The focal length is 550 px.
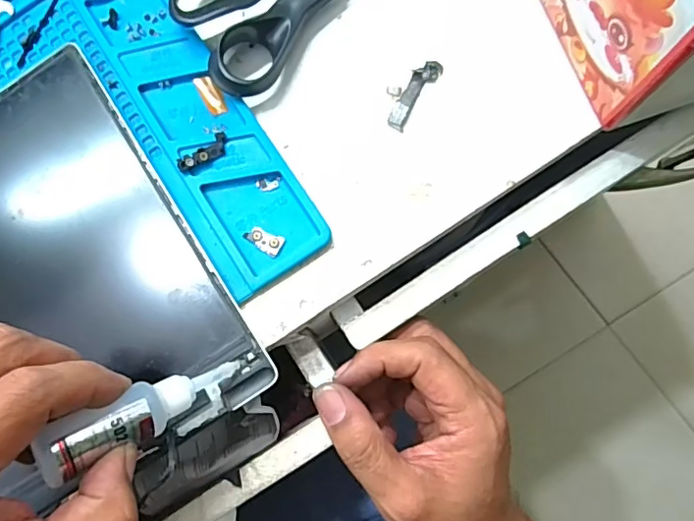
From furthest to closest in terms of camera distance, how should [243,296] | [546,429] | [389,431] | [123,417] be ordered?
[546,429]
[389,431]
[243,296]
[123,417]

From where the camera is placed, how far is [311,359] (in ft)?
0.984

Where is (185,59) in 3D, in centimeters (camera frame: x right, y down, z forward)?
(-9.3, -11.3, 30.0)

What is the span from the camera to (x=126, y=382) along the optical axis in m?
0.221

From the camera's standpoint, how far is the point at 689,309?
3.255 feet

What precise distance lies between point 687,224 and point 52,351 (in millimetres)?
1072

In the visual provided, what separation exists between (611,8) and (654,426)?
2.939 feet

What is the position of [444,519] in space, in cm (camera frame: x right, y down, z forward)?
(4.5, 12.6, 27.6)

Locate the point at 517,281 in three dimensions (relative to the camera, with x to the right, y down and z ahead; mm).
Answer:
(278, 36, 976)

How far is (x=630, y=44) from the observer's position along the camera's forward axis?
0.242m

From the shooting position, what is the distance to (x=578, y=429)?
3.074ft

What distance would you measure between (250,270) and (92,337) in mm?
906

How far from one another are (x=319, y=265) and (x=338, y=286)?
0.047 feet

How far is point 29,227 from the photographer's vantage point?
89.6 cm

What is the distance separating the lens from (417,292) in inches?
11.59

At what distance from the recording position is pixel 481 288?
37.85 inches

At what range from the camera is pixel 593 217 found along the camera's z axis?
3.236ft

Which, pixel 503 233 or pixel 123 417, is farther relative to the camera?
pixel 503 233

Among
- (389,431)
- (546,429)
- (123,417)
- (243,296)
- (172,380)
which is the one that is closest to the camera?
(123,417)

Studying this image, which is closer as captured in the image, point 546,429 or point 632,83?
point 632,83

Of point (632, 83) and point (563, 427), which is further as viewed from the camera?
point (563, 427)

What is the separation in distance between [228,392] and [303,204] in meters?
0.102

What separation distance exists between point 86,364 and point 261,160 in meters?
0.137
